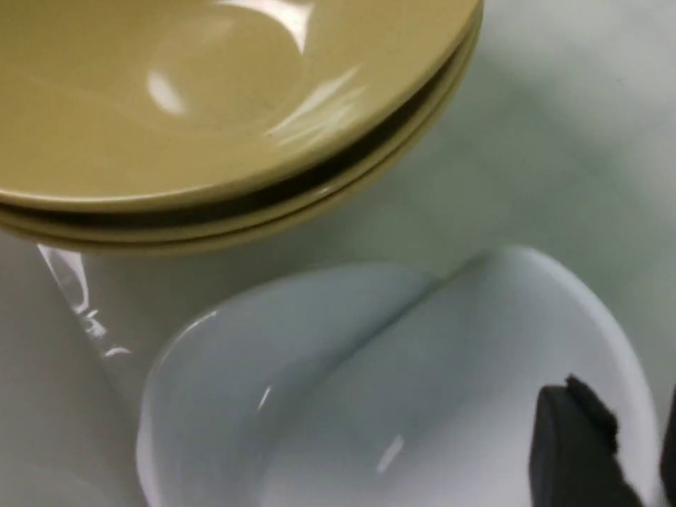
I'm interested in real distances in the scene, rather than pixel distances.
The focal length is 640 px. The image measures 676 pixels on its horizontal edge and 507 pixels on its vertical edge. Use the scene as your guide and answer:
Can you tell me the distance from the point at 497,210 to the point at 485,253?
0.094 feet

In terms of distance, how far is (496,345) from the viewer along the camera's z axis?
273mm

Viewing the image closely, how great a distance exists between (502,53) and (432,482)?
234 mm

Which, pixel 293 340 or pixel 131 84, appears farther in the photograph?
pixel 131 84

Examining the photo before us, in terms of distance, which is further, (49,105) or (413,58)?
(49,105)

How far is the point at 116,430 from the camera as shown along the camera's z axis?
27.8 cm

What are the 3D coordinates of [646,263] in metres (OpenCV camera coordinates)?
(0.143, 0.004, 0.287)

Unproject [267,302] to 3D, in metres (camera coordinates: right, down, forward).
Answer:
(-0.028, 0.019, 0.252)

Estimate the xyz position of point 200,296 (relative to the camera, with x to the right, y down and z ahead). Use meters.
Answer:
(-0.064, 0.020, 0.303)

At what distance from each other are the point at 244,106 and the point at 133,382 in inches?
5.19

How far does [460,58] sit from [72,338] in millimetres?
209

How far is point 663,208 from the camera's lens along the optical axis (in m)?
0.30

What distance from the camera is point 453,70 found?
0.22m

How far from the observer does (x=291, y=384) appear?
262 mm

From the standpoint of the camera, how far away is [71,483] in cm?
27.1

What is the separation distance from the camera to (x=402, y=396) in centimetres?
25.4

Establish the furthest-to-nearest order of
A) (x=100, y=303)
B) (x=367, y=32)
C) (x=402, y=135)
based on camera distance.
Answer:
(x=100, y=303), (x=367, y=32), (x=402, y=135)

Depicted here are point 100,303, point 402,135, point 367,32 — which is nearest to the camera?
point 402,135

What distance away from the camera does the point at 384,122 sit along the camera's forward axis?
0.21 meters

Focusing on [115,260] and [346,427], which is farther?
[115,260]

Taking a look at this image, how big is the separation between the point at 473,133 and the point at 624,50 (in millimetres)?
102

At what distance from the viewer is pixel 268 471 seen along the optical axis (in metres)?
0.26

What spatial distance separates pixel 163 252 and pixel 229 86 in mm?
123
